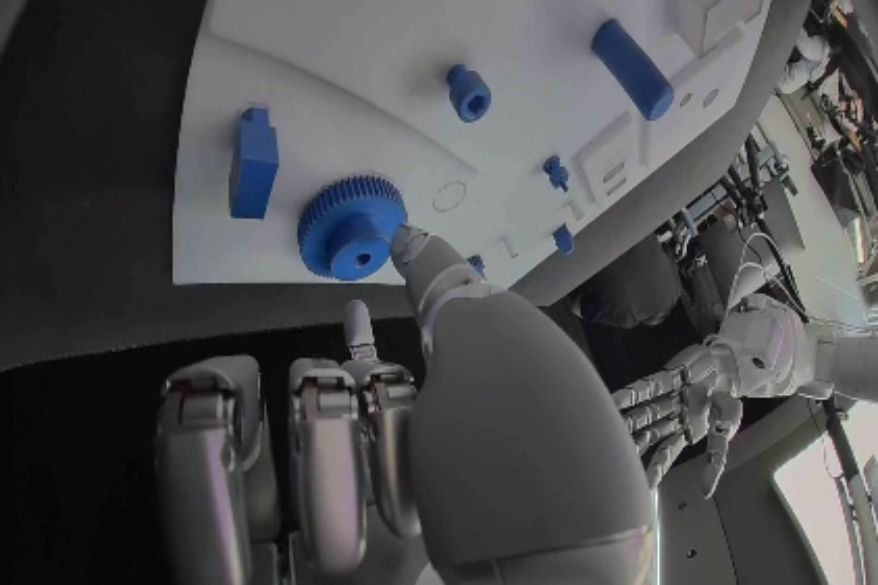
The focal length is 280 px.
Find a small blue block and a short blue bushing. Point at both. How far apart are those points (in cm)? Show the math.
Small blue block: at (254, 163), depth ≈ 6.5 cm
Short blue bushing: at (469, 94), depth ≈ 7.4 cm
Gap in the image plane ≈ 6.5 cm
Depth gap = 7.4 - 6.5 = 0.9 cm
Straight-line distance = √(gap in the image plane² + depth gap²) = √(6.5² + 0.9²) = 6.6 cm
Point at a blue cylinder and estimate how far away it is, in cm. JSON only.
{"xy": [631, 67], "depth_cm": 7.2}
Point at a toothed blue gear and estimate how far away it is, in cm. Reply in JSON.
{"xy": [348, 227], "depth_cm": 12.2}
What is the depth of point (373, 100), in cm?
7.8
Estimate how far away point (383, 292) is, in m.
0.24
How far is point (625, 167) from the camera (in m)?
0.20
